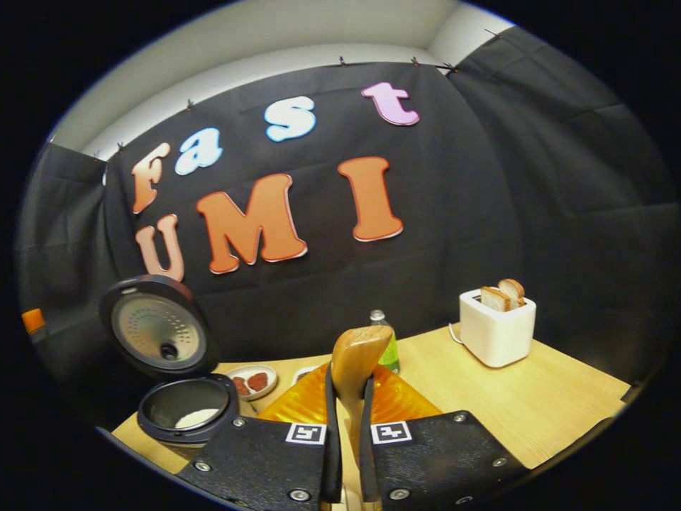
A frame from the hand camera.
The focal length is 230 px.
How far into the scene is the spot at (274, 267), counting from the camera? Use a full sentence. From the lens, the spot at (274, 267) is about 722 millimetres away.
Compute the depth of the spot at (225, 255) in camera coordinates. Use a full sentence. The spot at (225, 255) lies at roughly 713 millimetres from the camera.
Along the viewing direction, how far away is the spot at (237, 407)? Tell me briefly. The depth at the spot at (237, 407) is 262 millimetres.
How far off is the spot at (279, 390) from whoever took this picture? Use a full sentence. From the viewpoint of this photo, the spot at (279, 390) is 518 millimetres away.
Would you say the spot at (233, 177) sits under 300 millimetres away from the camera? No
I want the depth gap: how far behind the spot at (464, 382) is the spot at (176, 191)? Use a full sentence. Seen from the camera, the spot at (176, 191) lies further off than the spot at (464, 382) by about 317 millimetres.
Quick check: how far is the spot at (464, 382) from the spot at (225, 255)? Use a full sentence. The vector from the spot at (464, 382) to the spot at (225, 255) has a length of 820 millimetres.
